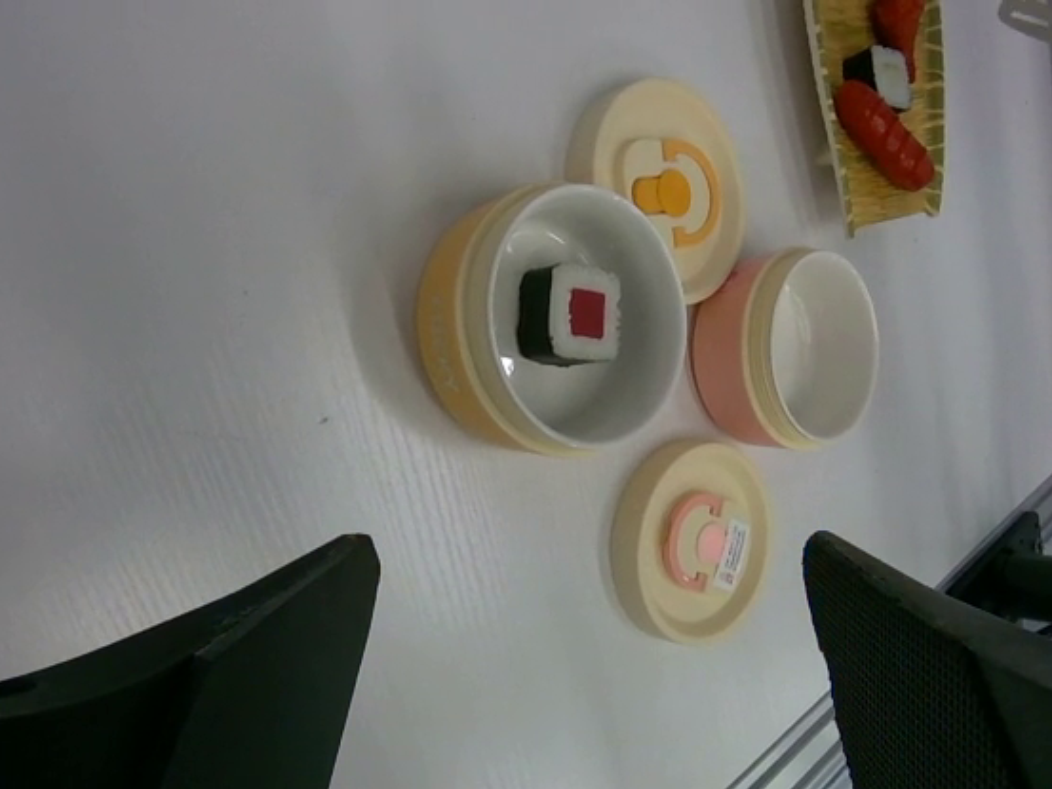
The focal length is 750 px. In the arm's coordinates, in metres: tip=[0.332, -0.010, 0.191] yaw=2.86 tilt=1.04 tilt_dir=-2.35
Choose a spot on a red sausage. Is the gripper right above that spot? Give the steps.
Red sausage: at (870, 122)
Where the gripper would land: (305, 506)
Error right in the picture ≈ 0.347 m
Error up in the picture ≈ 0.229 m
Picture right, in the arm's axes = (cos(yaw), sin(yaw)) = (cos(2.86), sin(2.86)) = (-0.961, 0.278)
Picture up, in the arm's axes = (-sin(yaw), cos(yaw)) = (-0.278, -0.961)
Move = error right * picture right + error up * picture up = 0.347 * (-0.961, 0.278) + 0.229 * (-0.278, -0.961) = (-0.397, -0.124) m
New position = tip + move = (0.332, -0.010) + (-0.397, -0.124) = (-0.065, -0.134) m
Distance to move = sqrt((-0.397)^2 + (-0.124)^2) = 0.416 m
Lined up (within 0.02 m)? 0.416 >= 0.02, so no
